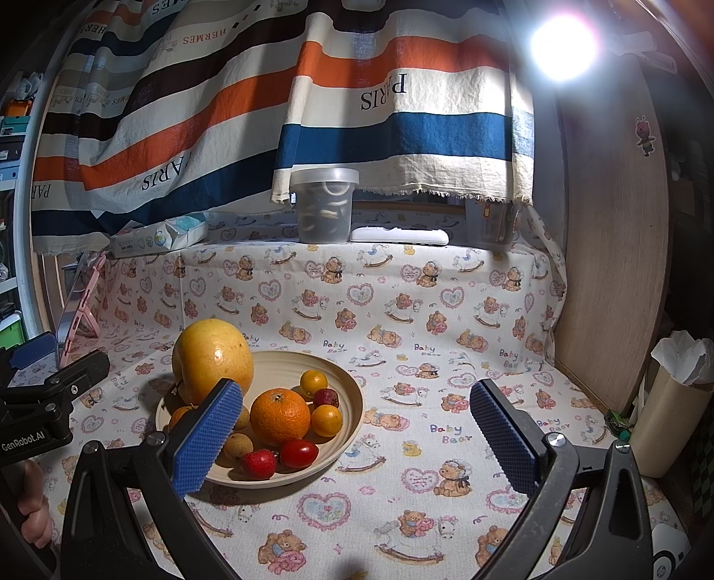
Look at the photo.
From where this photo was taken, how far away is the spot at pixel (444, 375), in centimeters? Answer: Looking through the camera, the spot at pixel (444, 375) is about 31.7 cm away.
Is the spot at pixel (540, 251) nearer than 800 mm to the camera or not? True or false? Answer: true
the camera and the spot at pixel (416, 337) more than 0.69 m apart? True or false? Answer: false
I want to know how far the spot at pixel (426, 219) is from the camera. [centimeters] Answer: The camera is separated from the spot at pixel (426, 219) by 49.4 cm.
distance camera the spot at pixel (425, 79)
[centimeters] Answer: The range from the camera to the spot at pixel (425, 79) is 27.9 cm.
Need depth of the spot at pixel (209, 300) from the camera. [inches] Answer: The spot at pixel (209, 300) has a depth from the camera of 15.7 in.
